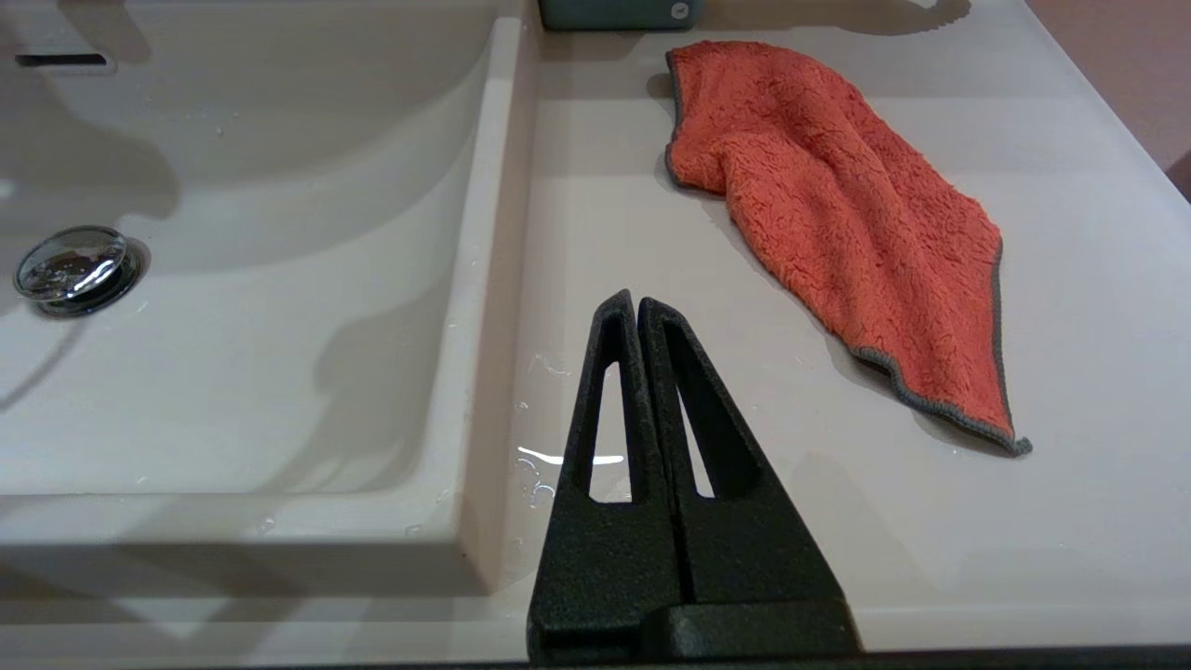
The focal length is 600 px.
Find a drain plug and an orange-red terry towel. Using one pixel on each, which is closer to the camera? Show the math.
Drain plug: at (76, 273), depth ≈ 36.6 cm
Orange-red terry towel: at (875, 240), depth ≈ 29.5 cm
Compare the depths: 29.5 < 36.6
Closer to the camera: orange-red terry towel
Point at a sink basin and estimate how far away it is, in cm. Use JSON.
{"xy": [254, 420], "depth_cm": 30.9}
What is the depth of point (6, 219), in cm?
41.6
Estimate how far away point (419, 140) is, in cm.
37.8
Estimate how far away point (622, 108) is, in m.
0.38
